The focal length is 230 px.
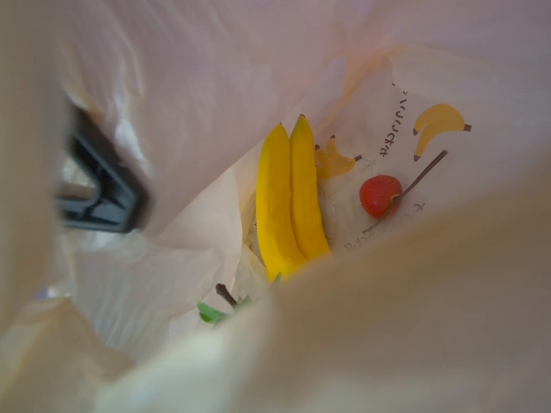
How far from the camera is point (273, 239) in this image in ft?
0.699

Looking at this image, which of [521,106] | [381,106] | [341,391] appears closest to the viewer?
[341,391]

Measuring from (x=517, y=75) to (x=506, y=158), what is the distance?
0.078 metres

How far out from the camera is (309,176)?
235 millimetres

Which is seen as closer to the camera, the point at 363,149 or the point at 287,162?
the point at 287,162

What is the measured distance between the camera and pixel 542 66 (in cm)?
18.6

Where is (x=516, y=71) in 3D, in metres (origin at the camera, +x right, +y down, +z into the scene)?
(0.216, -0.113, 0.196)

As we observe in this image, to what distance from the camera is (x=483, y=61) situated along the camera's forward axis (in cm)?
21.5

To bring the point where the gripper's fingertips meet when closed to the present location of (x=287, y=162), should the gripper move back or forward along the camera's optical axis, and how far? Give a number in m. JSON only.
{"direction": "forward", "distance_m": 0.134}

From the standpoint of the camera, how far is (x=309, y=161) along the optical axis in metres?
0.237

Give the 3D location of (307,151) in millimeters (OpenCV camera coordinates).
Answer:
(33, -53, 236)

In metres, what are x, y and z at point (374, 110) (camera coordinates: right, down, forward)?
(0.120, -0.108, 0.271)

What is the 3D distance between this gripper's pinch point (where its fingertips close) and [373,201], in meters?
0.173

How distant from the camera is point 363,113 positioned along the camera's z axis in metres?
0.280

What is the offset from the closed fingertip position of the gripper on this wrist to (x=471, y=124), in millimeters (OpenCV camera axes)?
(178, -119, 108)

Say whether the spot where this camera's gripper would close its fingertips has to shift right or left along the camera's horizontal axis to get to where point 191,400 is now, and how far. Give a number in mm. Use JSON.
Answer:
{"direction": "left", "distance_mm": 23}

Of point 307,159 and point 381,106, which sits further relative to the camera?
point 381,106

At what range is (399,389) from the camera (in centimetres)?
8.3

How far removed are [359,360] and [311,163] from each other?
0.622ft

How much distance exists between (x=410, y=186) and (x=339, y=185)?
7.4cm

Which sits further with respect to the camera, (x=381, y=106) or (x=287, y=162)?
(x=381, y=106)

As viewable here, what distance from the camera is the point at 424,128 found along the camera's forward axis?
0.228m

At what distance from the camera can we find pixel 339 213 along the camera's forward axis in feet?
0.832

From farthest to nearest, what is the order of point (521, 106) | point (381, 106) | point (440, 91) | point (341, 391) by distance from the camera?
1. point (381, 106)
2. point (440, 91)
3. point (521, 106)
4. point (341, 391)

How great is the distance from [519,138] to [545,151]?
0.061 ft

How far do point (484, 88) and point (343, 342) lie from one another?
0.849ft
